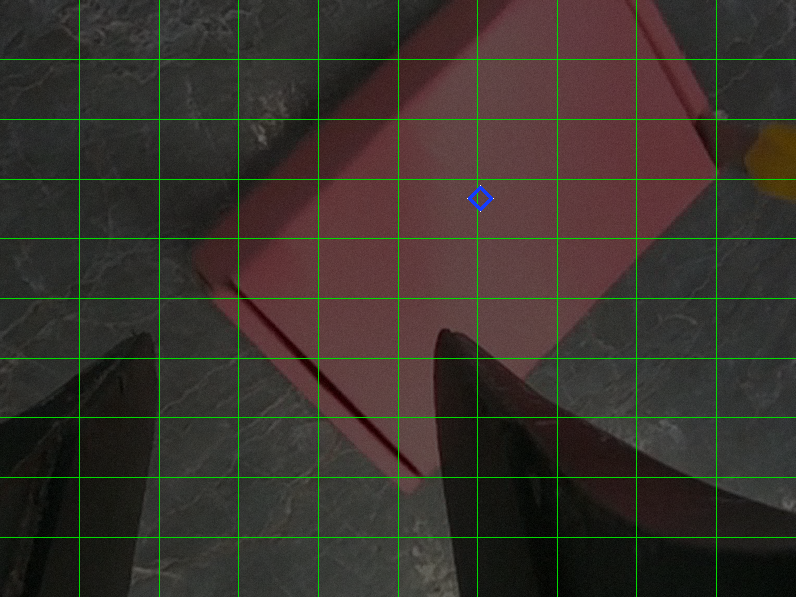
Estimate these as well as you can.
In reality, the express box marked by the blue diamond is 85 mm wide.
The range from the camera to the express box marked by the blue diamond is 199 mm.
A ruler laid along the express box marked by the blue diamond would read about 130 mm.
